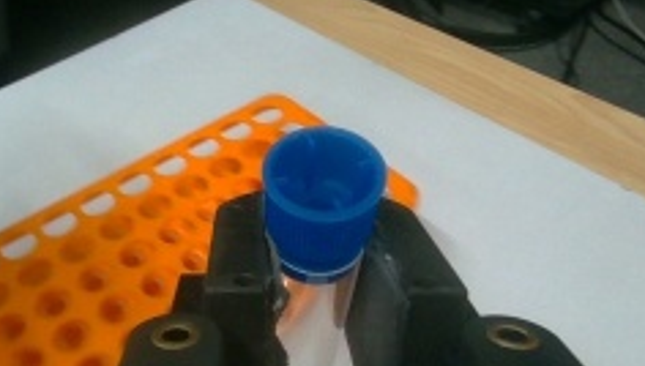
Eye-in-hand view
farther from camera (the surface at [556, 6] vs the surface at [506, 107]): the surface at [556, 6]
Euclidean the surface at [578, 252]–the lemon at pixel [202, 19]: no lemon in view
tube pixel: [315, 296]
